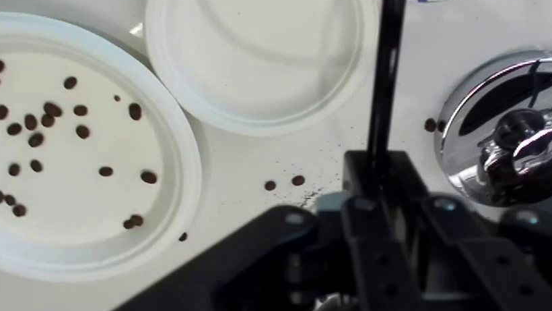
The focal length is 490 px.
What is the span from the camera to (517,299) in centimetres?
8.7

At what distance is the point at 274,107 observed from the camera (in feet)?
1.160

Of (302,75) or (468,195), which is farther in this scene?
(468,195)

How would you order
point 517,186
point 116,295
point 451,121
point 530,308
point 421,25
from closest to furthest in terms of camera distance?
point 530,308 → point 421,25 → point 451,121 → point 517,186 → point 116,295

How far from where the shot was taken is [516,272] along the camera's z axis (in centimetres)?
9.4

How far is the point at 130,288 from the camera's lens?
444 mm

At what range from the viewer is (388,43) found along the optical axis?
137mm

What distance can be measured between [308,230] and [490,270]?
41 millimetres

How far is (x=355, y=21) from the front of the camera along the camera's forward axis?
319 mm

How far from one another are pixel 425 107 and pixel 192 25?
177mm

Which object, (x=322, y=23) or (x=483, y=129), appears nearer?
(x=322, y=23)

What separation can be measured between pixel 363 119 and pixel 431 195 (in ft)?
0.764

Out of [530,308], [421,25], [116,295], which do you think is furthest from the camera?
[116,295]

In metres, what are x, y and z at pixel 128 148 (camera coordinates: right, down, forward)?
(-0.109, -0.005, 0.368)

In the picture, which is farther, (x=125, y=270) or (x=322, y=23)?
(x=125, y=270)

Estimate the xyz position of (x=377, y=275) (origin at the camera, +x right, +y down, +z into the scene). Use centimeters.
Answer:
(1.9, 2.3, 9.4)

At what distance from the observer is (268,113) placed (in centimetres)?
35.4

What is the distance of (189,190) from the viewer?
36.9 cm

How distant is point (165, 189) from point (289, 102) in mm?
118

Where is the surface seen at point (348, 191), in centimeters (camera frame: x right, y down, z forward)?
(2.2, 1.1, 15.0)

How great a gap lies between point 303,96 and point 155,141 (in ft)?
0.376

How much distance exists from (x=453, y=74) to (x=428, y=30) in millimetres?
40

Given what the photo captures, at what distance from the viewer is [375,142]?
0.509 ft
